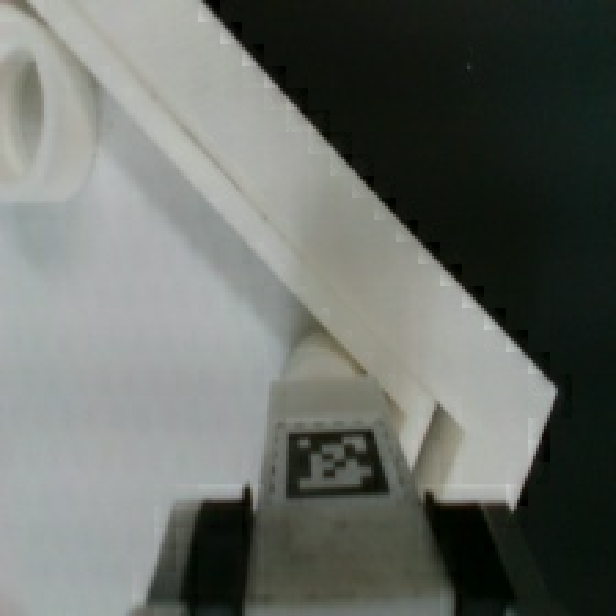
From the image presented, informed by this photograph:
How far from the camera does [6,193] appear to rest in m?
0.136

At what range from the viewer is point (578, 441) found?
6.07 inches

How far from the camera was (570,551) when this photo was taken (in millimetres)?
157

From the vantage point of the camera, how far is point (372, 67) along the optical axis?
0.150 metres

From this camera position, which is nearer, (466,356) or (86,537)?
(466,356)

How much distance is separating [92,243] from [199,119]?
0.059 m

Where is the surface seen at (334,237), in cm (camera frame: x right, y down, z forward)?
(0.6, -1.1, 12.6)

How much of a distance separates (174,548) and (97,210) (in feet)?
0.359

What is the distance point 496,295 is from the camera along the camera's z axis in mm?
153

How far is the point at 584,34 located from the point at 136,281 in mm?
162

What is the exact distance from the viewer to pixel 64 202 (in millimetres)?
158

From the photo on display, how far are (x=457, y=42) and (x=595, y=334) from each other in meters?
0.074

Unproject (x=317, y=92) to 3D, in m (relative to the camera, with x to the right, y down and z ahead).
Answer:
(0.002, -0.041, 0.152)

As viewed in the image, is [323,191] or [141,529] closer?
[323,191]

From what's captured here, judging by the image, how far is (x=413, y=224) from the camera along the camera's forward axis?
153mm

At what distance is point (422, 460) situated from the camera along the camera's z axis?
131 mm

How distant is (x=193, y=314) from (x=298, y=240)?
5.1 cm

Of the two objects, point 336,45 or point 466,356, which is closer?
point 466,356

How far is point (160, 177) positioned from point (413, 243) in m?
0.090

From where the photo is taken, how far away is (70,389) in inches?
6.42

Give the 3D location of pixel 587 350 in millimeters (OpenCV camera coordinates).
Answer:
(96, 9, 152)
